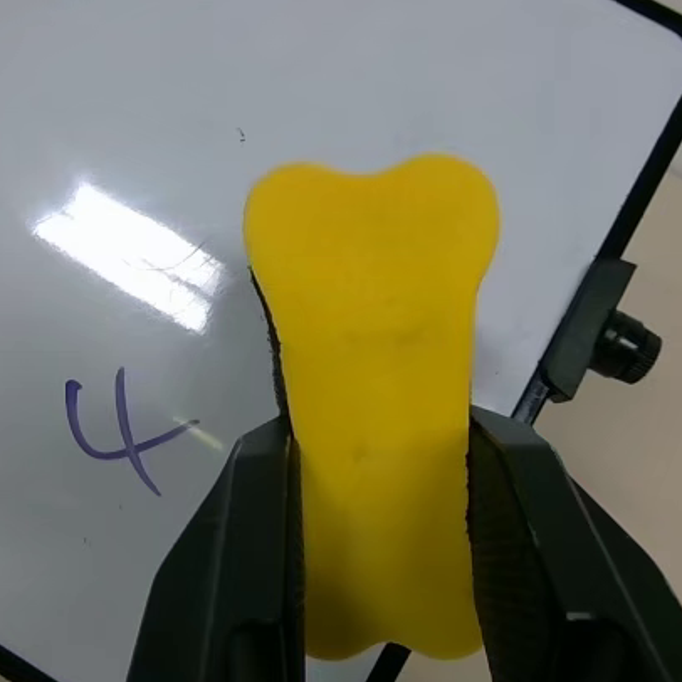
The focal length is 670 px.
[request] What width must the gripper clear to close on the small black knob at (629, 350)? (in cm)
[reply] 1.2 centimetres
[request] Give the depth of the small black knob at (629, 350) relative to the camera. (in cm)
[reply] 13.4 centimetres
